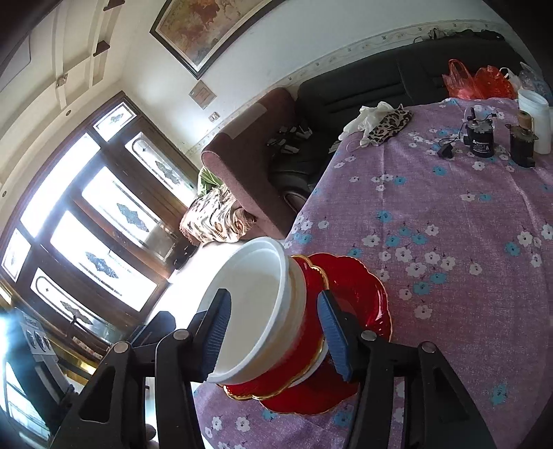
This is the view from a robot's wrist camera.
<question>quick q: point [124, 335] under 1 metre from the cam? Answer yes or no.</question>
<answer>no</answer>
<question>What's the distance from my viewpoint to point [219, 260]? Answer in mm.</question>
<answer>The depth is 2141 millimetres.</answer>
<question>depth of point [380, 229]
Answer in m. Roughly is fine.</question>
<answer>0.29 metres, roughly.</answer>
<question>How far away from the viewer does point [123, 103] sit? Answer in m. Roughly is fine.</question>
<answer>Estimated at 2.14 metres.</answer>
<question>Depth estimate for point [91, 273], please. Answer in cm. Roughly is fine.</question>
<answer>Approximately 201 centimetres.</answer>
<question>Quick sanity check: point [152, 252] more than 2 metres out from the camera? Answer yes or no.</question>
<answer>yes</answer>
